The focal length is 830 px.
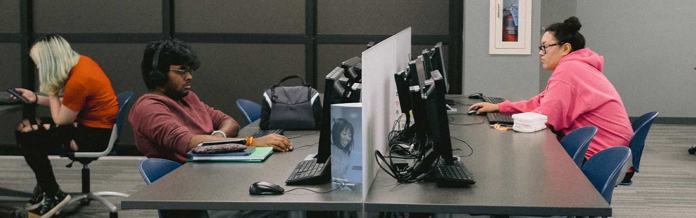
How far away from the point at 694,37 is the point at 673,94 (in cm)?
63

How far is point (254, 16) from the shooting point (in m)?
6.70

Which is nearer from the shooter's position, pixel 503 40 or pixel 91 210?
pixel 91 210

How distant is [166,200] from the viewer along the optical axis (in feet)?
8.03

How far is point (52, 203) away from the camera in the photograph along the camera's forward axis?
4.73m

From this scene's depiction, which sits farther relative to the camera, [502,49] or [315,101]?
[502,49]

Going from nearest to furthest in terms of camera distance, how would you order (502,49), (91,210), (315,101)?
1. (315,101)
2. (91,210)
3. (502,49)

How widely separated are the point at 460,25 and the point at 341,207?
14.7ft

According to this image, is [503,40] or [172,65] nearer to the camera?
[172,65]

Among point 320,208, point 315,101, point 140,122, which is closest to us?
point 320,208

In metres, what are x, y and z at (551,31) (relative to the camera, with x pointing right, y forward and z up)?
(1.10, 4.55, 0.42)

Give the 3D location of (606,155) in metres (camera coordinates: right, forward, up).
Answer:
(0.97, 3.16, -0.18)

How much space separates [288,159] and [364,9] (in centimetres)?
355

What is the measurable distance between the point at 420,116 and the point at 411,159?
440 millimetres

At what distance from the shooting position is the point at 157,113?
342cm

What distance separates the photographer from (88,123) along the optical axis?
4773 millimetres

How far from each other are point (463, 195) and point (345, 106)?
45 cm

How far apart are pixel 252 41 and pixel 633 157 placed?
3.51m

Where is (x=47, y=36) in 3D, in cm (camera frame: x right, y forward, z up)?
(-176, 479, 42)

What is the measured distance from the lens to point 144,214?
4.92 metres

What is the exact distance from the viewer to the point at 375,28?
6.68 meters

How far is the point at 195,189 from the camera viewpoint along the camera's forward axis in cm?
261

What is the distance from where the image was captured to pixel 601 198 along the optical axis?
8.18 ft
